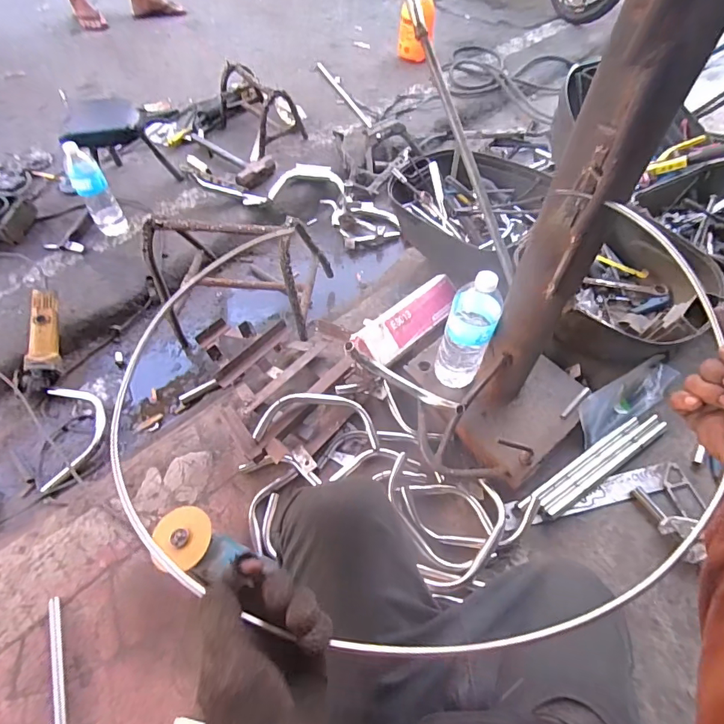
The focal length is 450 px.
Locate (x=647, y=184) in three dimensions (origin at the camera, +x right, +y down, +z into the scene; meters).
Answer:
(0.736, -0.457, 1.155)

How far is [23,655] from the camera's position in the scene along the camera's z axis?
66.6 centimetres

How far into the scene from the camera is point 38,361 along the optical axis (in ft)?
3.451

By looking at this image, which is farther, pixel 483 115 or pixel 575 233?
pixel 483 115

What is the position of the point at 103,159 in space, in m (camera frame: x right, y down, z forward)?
(-0.838, -0.657, 1.453)

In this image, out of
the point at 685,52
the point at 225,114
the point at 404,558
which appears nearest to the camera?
the point at 685,52

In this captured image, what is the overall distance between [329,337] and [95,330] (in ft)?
2.096

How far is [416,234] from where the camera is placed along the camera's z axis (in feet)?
3.610

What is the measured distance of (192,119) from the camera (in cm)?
157.4

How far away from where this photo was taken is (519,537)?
2.502 ft

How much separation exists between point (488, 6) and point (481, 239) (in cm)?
187.4

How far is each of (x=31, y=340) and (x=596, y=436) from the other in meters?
1.262

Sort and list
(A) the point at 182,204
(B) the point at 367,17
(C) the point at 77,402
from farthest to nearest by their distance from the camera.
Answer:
(B) the point at 367,17 → (A) the point at 182,204 → (C) the point at 77,402

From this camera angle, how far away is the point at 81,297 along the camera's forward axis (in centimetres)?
120.4

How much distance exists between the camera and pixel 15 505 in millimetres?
935

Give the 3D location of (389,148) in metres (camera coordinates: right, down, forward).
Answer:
(0.095, -0.744, 1.557)

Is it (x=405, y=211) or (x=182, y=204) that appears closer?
(x=405, y=211)

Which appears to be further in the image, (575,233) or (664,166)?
(664,166)

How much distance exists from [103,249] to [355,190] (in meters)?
0.772

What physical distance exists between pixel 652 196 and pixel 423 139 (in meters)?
0.781

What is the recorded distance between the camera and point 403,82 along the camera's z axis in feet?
5.967

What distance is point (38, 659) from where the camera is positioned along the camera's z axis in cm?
66.4

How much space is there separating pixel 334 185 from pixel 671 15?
3.864ft
